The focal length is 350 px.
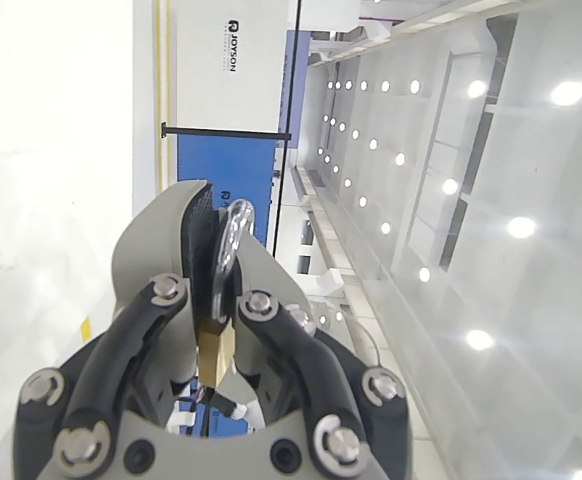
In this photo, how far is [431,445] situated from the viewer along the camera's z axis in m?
8.665

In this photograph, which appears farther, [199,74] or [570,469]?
[570,469]

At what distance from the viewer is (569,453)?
675.2 cm

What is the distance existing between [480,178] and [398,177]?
2.297 meters

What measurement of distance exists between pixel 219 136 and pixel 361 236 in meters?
9.033

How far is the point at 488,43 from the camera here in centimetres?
880.6

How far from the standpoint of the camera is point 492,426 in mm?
7942

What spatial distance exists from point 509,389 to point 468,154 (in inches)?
208.95

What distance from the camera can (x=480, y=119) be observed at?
9.031 metres

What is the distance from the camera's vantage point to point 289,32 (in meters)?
3.069

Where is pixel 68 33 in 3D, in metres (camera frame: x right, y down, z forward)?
(-0.263, -0.249, 0.355)

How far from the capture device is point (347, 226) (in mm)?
12045

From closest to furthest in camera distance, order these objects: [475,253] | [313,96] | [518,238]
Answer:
[518,238] < [475,253] < [313,96]

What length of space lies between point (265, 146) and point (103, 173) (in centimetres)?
285.4

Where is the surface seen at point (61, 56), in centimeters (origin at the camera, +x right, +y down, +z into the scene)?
(-26.5, -21.5, 34.7)

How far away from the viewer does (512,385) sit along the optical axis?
25.313 ft

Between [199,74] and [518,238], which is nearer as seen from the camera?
[199,74]

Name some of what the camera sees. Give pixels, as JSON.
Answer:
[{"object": "lock", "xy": [215, 352]}]
